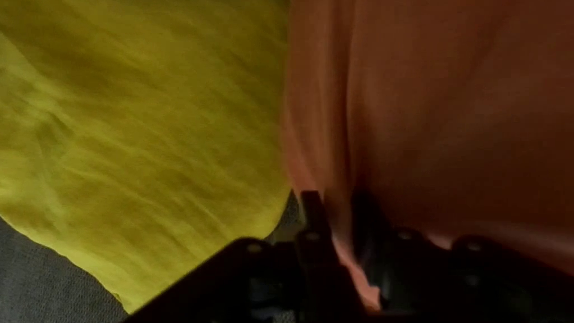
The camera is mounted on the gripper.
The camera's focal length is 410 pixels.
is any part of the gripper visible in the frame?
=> Yes, at the bottom
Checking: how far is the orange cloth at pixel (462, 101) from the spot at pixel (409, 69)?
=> 2 centimetres
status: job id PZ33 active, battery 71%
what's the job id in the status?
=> PZ33
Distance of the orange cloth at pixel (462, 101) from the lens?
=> 16 centimetres
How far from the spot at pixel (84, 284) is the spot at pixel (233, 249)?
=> 28 centimetres
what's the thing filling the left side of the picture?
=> A yellow cloth
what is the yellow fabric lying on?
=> The yellow fabric is lying on a dark grey surface.
